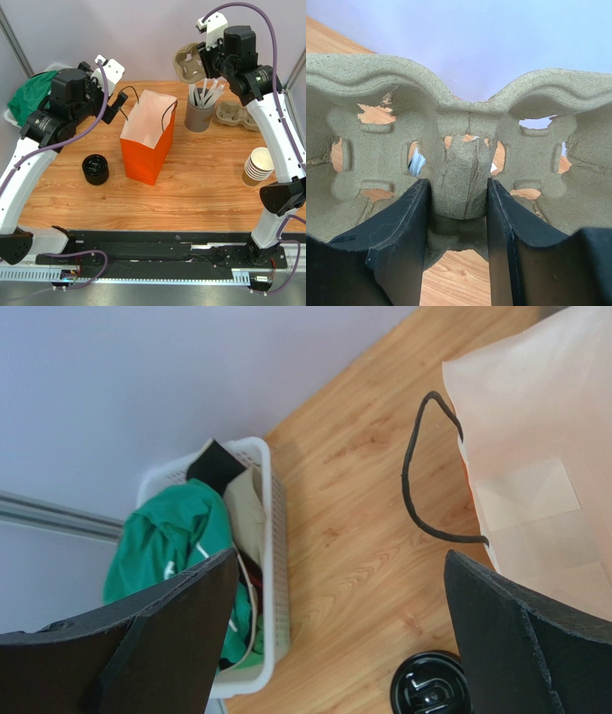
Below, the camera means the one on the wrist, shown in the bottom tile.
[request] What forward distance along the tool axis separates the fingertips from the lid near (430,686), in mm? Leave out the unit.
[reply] 28
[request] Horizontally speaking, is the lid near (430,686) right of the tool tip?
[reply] yes
